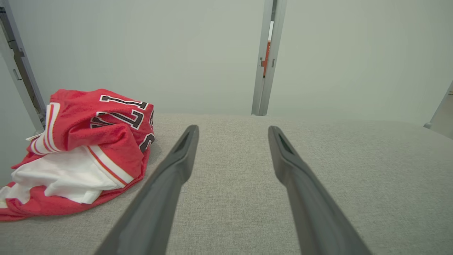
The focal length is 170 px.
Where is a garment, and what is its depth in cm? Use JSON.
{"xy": [84, 163], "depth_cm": 23.2}
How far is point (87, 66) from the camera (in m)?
0.70
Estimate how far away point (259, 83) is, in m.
0.77
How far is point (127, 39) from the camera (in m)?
0.67
